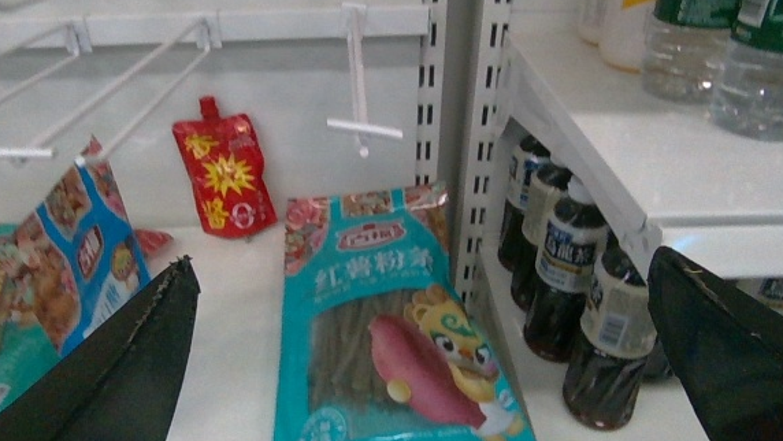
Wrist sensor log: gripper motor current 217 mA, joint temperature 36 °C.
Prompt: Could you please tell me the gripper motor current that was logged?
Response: 217 mA

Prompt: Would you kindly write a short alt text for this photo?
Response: A robot gripper's view of white store shelves holding colourful packets and bottled drinks.

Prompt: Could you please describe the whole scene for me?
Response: The photo shows white shelving with a teal packet lying in the middle, a red spouted pouch behind it and more packaging on the left. Dark bottles stand on a lower shelf to the right, with clear bottles on the shelf above them. Black gripper fingers reach in from both sides, and white display hooks stick out at the upper left.

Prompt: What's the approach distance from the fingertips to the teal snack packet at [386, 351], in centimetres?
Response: 24.2cm

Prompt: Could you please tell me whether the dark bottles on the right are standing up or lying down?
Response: The dark bottles are standing upright.

